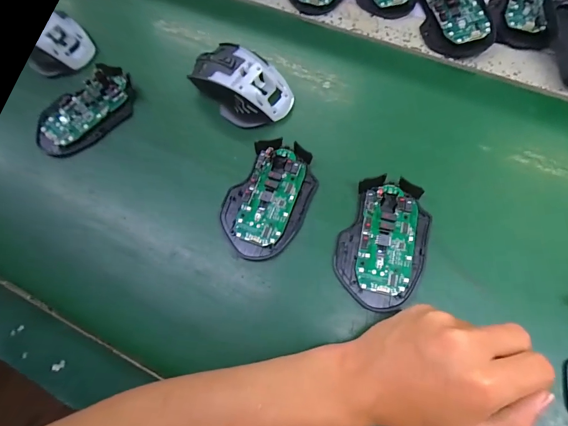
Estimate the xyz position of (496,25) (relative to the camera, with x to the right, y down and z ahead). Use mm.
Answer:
(235, -207, 365)

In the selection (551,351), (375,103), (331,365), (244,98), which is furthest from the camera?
(375,103)

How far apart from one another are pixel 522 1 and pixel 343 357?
1.397 ft

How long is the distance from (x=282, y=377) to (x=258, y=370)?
0.017m

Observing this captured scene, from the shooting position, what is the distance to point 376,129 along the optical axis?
1.207 ft

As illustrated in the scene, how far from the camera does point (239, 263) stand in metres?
0.304

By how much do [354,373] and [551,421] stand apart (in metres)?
0.162

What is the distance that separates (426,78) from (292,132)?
159 mm

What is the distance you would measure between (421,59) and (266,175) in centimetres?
22.2

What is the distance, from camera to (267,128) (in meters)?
0.351

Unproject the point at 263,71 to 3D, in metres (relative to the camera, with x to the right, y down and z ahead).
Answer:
(-0.020, -0.145, 0.339)

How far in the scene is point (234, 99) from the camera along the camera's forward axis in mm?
333

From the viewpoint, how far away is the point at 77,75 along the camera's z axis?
37.0cm

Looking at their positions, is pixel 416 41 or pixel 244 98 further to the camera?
pixel 416 41

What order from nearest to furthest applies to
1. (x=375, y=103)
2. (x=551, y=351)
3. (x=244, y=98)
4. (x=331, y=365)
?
(x=331, y=365), (x=551, y=351), (x=244, y=98), (x=375, y=103)

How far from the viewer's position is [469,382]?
17.5 centimetres

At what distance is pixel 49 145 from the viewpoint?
13.82 inches

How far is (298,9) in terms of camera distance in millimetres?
404

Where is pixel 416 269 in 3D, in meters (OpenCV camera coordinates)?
(0.114, 0.049, 0.284)

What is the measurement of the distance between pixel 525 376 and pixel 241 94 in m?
0.308

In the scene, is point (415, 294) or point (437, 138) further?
point (437, 138)

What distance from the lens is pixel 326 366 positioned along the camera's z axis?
0.725ft

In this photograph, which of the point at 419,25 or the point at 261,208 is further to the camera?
the point at 419,25
